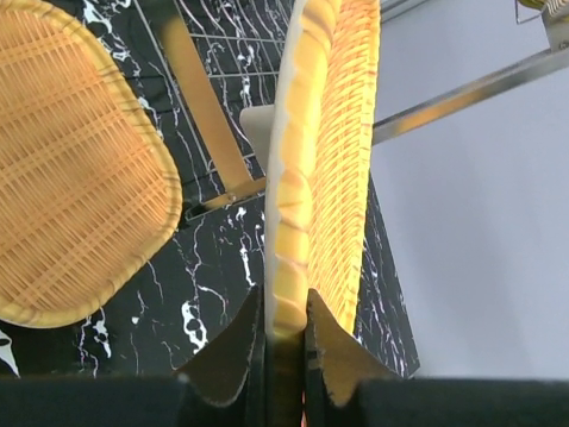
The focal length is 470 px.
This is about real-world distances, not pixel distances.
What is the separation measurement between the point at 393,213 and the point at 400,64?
29.4 cm

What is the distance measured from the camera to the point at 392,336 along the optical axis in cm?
77.8

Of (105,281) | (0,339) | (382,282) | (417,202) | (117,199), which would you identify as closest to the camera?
(0,339)

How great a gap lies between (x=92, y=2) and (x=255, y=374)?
42.8 centimetres

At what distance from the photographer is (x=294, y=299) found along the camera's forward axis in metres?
0.104

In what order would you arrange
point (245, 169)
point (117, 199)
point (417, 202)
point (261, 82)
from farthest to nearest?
point (417, 202) > point (261, 82) > point (245, 169) > point (117, 199)

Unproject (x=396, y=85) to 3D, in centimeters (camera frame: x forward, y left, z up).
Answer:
(92.9, -22.4, 25.5)

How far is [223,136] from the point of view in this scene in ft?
1.310

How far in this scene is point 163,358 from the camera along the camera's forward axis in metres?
0.366

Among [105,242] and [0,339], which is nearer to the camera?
[0,339]

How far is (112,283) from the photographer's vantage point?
12.38 inches

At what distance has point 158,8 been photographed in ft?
1.279

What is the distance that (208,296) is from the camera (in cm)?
43.1

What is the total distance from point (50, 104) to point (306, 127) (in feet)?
0.914

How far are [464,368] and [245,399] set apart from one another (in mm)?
896

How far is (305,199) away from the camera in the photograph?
0.341 ft

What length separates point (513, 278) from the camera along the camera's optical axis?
812 millimetres

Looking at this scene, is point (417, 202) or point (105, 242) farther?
point (417, 202)

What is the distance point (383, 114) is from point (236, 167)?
611 millimetres

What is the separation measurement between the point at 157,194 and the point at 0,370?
0.165 metres

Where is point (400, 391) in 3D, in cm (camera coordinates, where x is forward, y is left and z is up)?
(3.6, -0.9, -1.4)

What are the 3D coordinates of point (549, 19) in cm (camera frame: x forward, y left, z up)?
(54.7, -31.3, 22.9)

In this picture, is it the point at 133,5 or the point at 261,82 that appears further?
the point at 261,82
